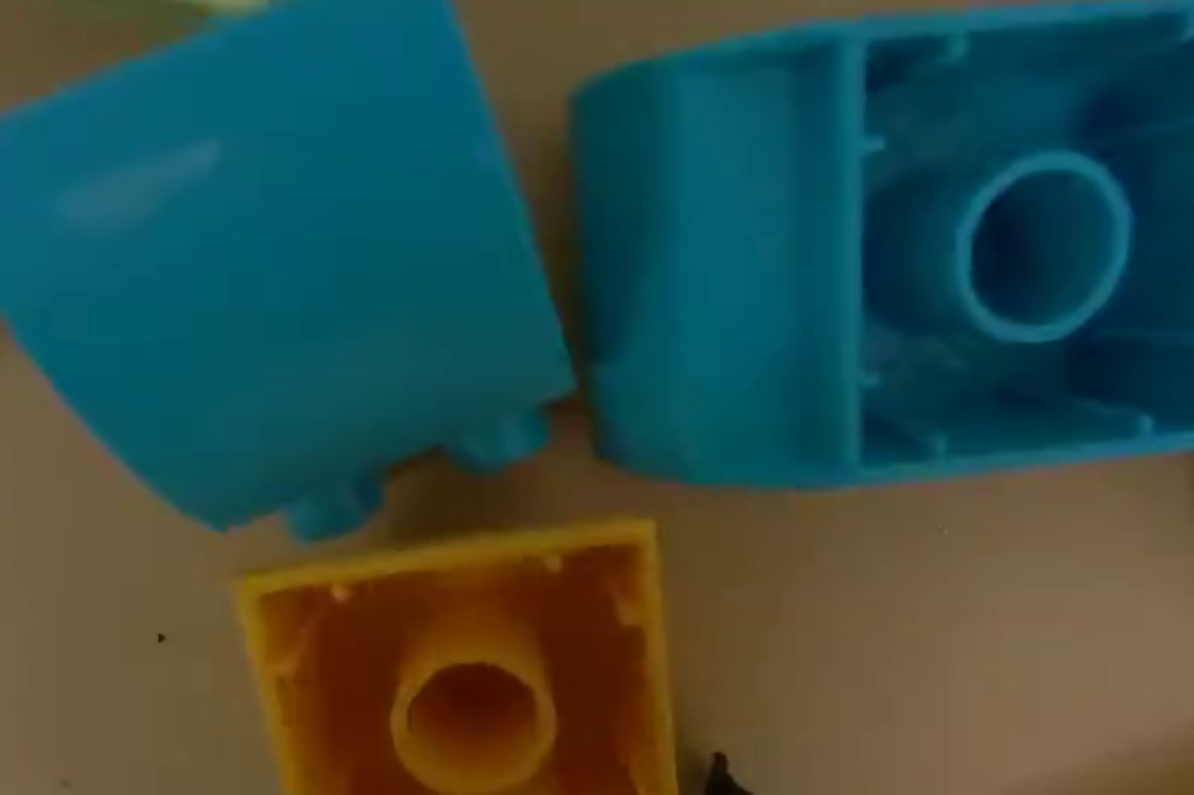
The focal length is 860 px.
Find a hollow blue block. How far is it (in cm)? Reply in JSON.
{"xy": [252, 241], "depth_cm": 5.2}
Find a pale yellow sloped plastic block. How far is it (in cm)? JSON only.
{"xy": [468, 703], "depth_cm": 7.6}
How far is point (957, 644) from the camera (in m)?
0.10
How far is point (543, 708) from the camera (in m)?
0.07
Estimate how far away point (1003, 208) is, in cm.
6.8
